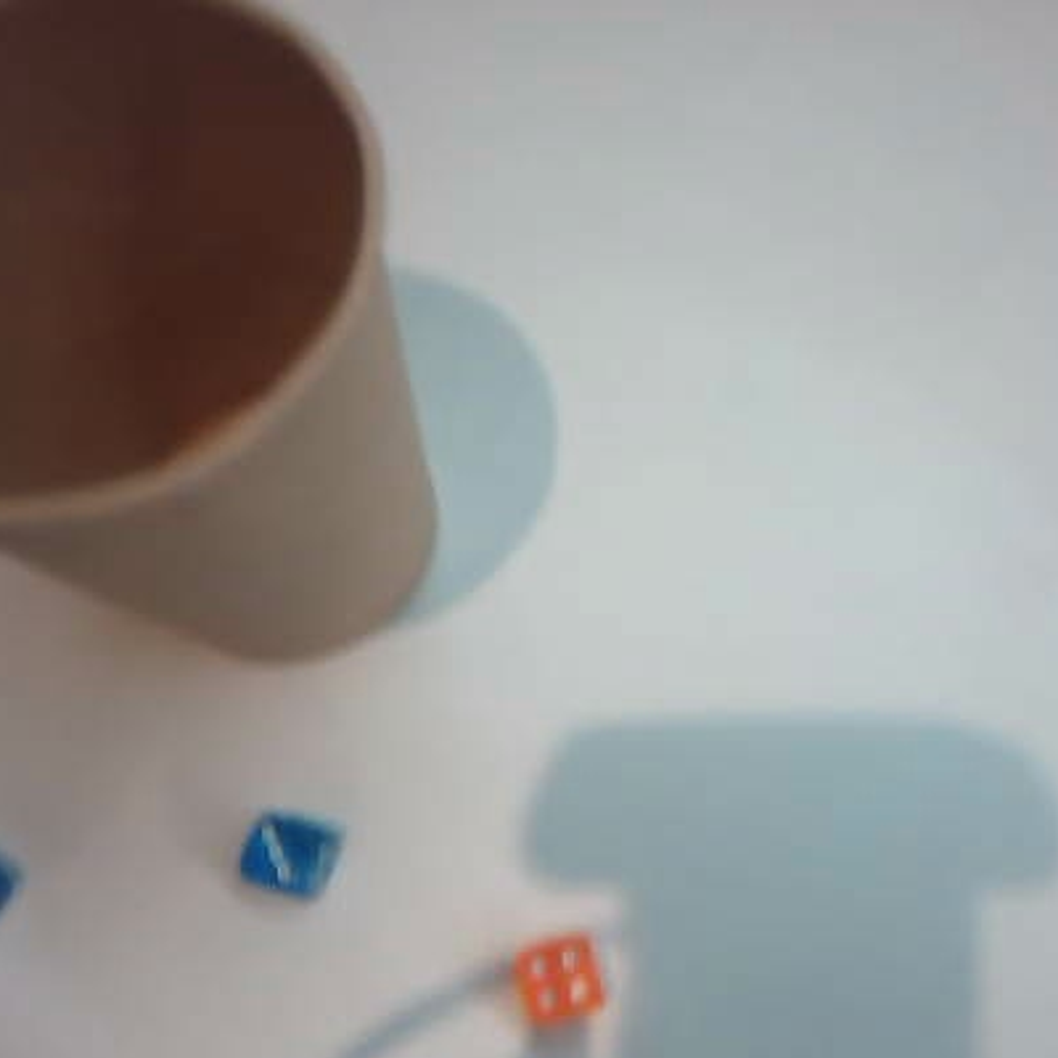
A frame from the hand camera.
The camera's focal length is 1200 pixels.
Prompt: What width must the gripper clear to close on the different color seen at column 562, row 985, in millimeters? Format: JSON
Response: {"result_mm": 13}

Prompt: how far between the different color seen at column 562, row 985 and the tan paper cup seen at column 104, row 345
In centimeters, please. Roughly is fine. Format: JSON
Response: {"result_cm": 13}

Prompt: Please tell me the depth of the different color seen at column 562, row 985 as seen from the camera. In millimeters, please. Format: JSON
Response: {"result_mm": 187}

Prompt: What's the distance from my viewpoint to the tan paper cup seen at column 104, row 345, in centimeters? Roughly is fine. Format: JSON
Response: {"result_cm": 20}

